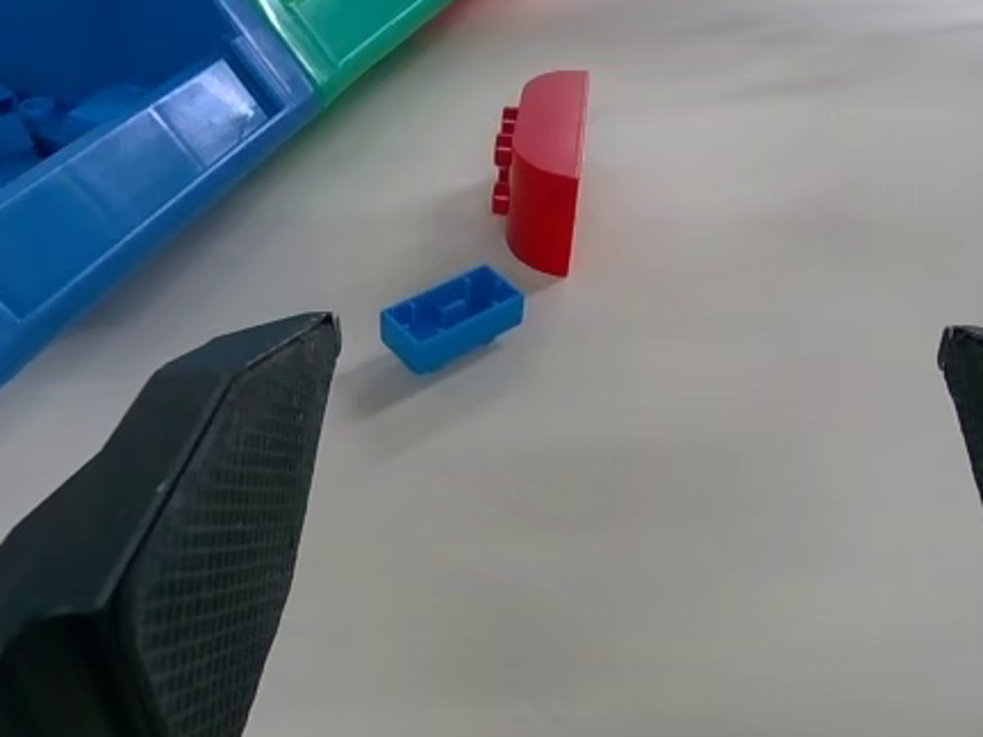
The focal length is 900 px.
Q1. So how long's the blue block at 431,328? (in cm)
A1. About 3 cm

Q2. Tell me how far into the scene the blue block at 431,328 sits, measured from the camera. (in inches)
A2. About 8 in

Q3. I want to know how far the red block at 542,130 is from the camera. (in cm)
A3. About 24 cm

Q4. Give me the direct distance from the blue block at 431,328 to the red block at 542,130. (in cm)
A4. About 6 cm

